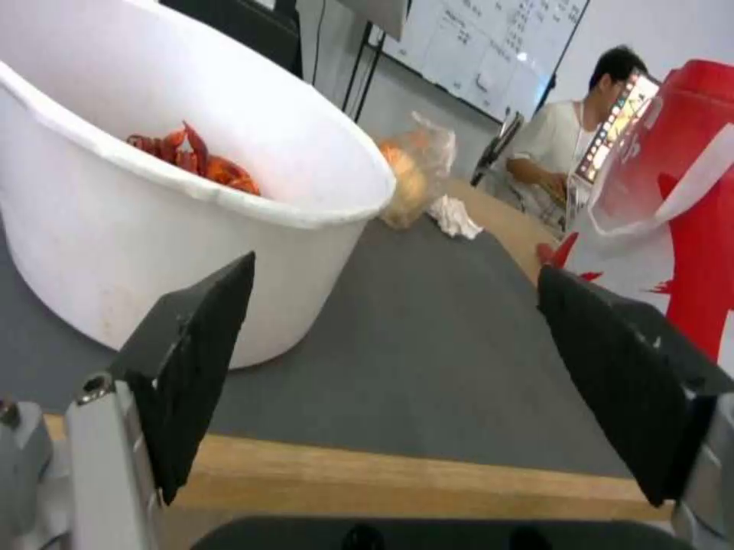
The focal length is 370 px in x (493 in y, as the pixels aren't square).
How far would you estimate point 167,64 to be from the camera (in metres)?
0.28

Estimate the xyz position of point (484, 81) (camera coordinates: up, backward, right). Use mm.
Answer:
(1190, -2998, 955)

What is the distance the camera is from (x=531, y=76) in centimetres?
309.0

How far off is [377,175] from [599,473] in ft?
0.87

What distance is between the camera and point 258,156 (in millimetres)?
314

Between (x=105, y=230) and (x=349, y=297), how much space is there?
19.4cm

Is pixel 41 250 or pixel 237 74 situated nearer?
pixel 41 250

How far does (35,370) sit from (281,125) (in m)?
0.21

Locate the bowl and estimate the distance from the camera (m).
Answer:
(154,190), 0.136 m

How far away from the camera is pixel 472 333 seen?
37.2 centimetres

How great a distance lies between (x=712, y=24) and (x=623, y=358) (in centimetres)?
453.9

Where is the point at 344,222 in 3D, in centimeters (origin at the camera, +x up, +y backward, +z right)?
(2.0, -17.9, -1.1)

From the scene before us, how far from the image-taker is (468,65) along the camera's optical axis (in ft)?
9.52

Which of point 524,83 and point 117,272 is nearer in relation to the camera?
point 117,272

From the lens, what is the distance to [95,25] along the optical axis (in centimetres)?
24.1

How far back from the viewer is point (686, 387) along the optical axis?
0.236 ft

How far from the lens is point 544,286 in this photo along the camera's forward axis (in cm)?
12.0

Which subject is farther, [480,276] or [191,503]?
[480,276]
